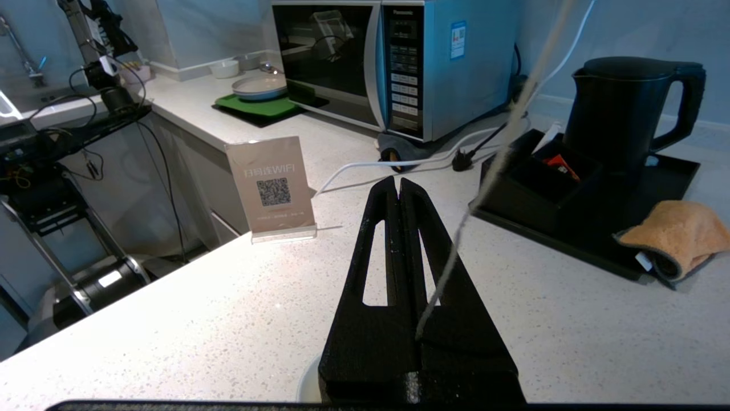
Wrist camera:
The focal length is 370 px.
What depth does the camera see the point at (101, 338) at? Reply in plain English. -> The camera depth at the point at (101, 338) is 0.440 metres.
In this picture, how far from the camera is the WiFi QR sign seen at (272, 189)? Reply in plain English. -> The distance between the camera and the WiFi QR sign seen at (272, 189) comes out to 0.544 metres.
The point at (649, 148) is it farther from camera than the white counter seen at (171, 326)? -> Yes
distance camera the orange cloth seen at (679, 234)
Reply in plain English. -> The orange cloth seen at (679, 234) is at a depth of 0.441 metres.
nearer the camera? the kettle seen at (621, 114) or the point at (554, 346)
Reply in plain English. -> Comparing the kettle seen at (621, 114) and the point at (554, 346), the smaller distance from the camera belongs to the point at (554, 346).
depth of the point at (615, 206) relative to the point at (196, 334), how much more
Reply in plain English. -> Relative to the camera, the point at (615, 206) is deeper than the point at (196, 334) by 0.131 metres.
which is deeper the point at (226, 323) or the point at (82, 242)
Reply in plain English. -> Comparing how far the point at (226, 323) and the point at (82, 242) are from the camera, the farther is the point at (82, 242).
